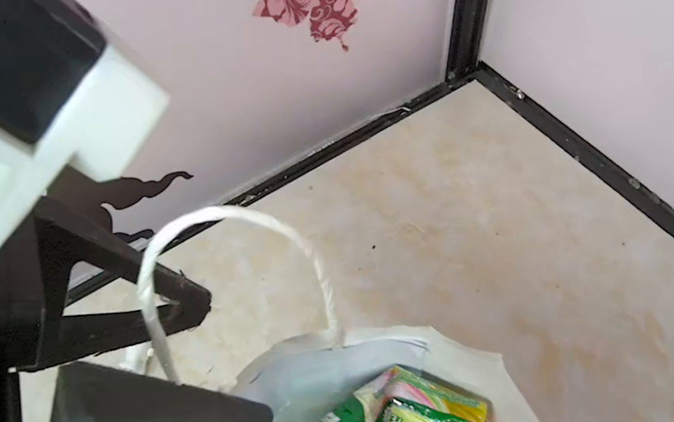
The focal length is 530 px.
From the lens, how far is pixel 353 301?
0.541 m

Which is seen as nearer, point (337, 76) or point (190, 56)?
point (190, 56)

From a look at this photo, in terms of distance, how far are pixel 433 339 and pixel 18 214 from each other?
6.65 inches

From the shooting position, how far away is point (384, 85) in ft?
2.421

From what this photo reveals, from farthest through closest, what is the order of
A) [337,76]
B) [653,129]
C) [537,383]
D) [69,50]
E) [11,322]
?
[337,76], [653,129], [537,383], [11,322], [69,50]

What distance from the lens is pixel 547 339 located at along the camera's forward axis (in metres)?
0.507

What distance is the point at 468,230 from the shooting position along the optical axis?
1.921 feet

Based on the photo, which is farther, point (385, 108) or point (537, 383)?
point (385, 108)

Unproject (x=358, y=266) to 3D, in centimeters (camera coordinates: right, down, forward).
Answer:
(2.1, 5.6, 56.7)

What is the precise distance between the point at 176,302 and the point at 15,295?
82 millimetres

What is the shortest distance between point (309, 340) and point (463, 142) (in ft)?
1.569

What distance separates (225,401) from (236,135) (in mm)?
502

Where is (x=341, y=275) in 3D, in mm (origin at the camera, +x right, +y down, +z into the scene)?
(2, 64, 561)

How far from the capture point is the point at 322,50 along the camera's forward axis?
0.640m

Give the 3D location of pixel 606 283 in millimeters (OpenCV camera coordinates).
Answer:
(264, 68, 541)

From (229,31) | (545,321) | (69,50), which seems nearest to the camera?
(69,50)

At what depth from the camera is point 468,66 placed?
2.522 ft

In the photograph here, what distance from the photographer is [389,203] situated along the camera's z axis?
0.613m

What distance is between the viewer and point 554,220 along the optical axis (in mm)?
587

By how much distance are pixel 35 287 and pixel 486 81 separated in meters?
0.683

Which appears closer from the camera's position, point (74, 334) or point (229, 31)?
point (74, 334)

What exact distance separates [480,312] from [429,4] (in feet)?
1.232

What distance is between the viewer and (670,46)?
0.542 meters
